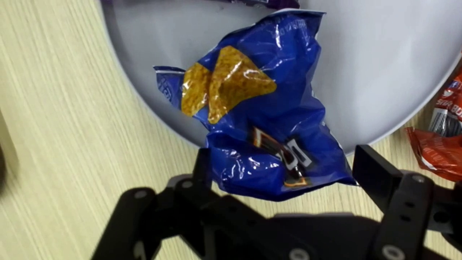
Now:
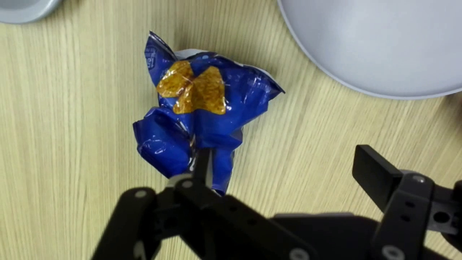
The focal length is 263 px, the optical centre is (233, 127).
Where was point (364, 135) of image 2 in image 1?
[323, 201]
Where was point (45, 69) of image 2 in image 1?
[13, 236]
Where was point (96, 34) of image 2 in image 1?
[39, 196]
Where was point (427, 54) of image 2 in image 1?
[342, 104]
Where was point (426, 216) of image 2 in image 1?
on the gripper
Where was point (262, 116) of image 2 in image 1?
hidden
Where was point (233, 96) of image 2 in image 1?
moved
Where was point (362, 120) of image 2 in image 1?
hidden
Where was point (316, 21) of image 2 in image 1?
hidden
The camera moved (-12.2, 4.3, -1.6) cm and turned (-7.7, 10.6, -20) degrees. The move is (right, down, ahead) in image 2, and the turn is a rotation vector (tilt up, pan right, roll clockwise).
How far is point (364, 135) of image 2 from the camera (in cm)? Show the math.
Same point in image 1: (323, 201)
Lens distortion: small
Without the rotation = (323, 201) rotated by (7.7, -10.6, 20) degrees = (248, 179)
Disparity in x = 248 − 364 = -116 px
Pixels from centre = 248 − 233 = 15 px
Depth = (focal length × move right − pixels from centre × move ahead) ÷ disparity = (263 × (-12.2) − 15 × (-1.6)) ÷ (-116) = (-3208.6 − (-24)) ÷ (-116) = -3184.6 ÷ (-116) = 27.5 cm
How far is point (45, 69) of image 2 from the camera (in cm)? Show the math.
Same point in image 1: (13, 236)
Lens distortion: small
Without the rotation = (13, 236) rotated by (7.7, -10.6, 20) degrees = (-101, 112)
Disparity in x = -101 − 45 = -146 px
Pixels from centre = -101 − 233 = -334 px
Depth = (focal length × move right − pixels from centre × move ahead) ÷ disparity = (263 × (-12.2) − (-334) × (-1.6)) ÷ (-146) = (-3208.6 − 534.4) ÷ (-146) = -3743 ÷ (-146) = 25.6 cm
